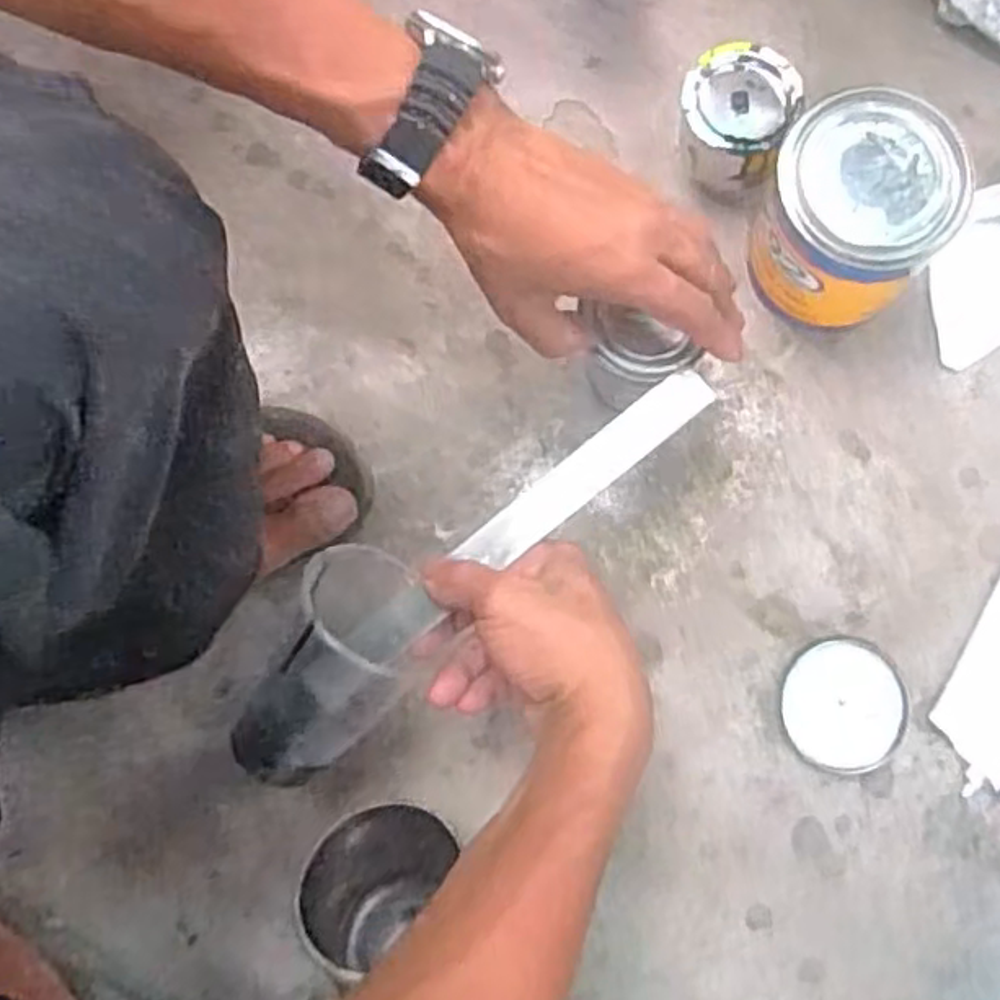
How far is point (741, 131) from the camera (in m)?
0.594
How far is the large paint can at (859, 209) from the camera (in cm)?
58.0
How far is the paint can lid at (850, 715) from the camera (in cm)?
58.5
